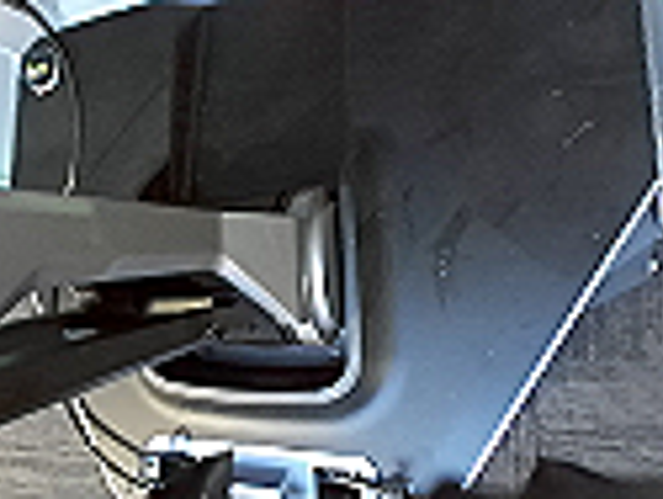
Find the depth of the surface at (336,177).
Around 446 millimetres.
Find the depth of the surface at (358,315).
Around 377 millimetres.
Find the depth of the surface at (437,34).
Around 410 millimetres.
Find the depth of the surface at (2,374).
Around 137 millimetres.
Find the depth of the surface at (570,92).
Around 375 millimetres.
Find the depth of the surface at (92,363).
Around 171 millimetres.
